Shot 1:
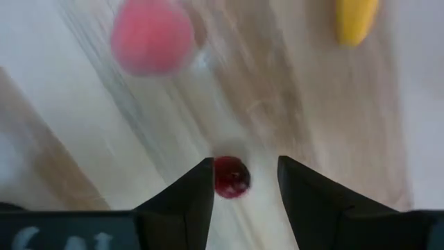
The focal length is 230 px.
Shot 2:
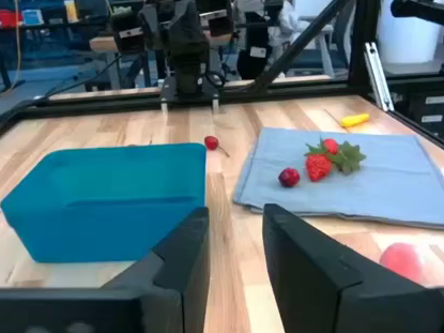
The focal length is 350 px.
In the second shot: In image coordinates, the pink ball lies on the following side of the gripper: right.
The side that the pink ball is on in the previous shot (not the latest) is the left.
